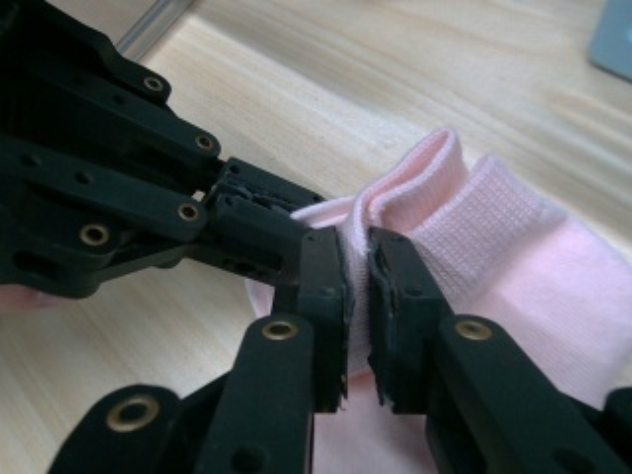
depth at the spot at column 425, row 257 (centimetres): 9
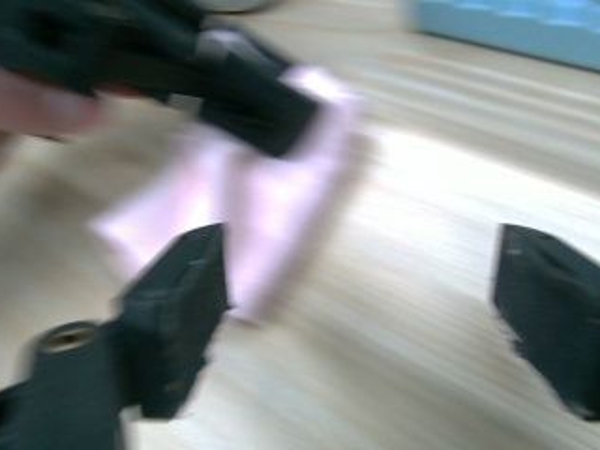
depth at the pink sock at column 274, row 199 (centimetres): 14
